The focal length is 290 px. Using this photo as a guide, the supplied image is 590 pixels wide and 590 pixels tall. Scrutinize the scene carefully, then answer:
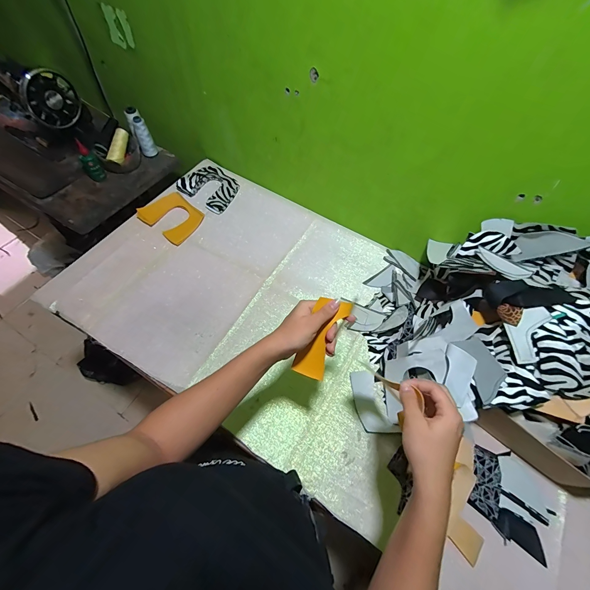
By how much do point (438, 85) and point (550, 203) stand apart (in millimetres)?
289

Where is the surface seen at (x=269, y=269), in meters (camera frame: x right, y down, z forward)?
(-0.065, -0.065, 0.744)

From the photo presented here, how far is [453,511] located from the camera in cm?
49.7

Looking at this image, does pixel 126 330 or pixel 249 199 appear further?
pixel 249 199

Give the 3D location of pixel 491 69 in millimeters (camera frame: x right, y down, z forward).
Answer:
(299, -342, 436)

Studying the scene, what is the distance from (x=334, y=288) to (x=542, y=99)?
491mm

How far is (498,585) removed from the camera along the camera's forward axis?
1.538 ft

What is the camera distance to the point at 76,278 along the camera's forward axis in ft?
2.282

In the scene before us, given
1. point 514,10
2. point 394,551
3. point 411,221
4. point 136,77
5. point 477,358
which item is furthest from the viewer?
point 136,77

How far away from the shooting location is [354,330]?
0.676 metres

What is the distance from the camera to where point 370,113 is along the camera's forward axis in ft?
1.906

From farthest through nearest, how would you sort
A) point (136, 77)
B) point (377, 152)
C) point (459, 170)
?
1. point (136, 77)
2. point (377, 152)
3. point (459, 170)

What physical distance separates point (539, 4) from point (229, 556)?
0.747 m

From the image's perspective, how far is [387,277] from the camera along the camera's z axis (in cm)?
74.7

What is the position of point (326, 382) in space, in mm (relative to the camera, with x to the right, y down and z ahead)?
(67, 186, 611)

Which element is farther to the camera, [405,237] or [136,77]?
[136,77]

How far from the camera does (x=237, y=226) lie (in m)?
0.820

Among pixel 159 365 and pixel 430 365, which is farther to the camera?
pixel 159 365

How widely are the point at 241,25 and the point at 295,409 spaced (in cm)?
79.8

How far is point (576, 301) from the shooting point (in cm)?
47.3

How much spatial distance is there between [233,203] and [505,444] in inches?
34.35

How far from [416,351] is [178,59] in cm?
92.0

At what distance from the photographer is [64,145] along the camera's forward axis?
882 mm
